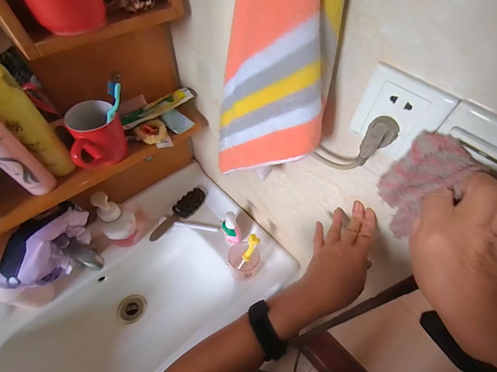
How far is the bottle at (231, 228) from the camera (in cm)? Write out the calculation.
Opposite edges: (226, 212), (236, 244)
Real span across the view ≈ 8.7 cm
Span in pixels = √((236 - 226)² + (244 - 212)²) = 34 px
Focal length ≈ 250 px
Depth = focal length · real span / span in pixels = 250 · 8.7 / 34 = 64.0 cm
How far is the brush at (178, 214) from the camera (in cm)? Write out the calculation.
Opposite edges: (149, 240), (204, 190)
Real span across the view ≈ 22.8 cm
Span in pixels = √((204 - 149)² + (240 - 190)²) = 74 px
Depth = focal length · real span / span in pixels = 250 · 22.8 / 74 = 77.0 cm
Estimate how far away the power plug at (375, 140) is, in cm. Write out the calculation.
Opposite edges: (355, 160), (399, 127)
Real span across the view ≈ 6.3 cm
Span in pixels = √((399 - 355)² + (160 - 127)²) = 55 px
Depth = focal length · real span / span in pixels = 250 · 6.3 / 55 = 28.6 cm
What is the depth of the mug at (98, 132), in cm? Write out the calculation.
Opposite edges: (88, 100), (103, 165)
Real span across the view ≈ 12.2 cm
Span in pixels = √((103 - 88)² + (165 - 100)²) = 67 px
Depth = focal length · real span / span in pixels = 250 · 12.2 / 67 = 45.5 cm
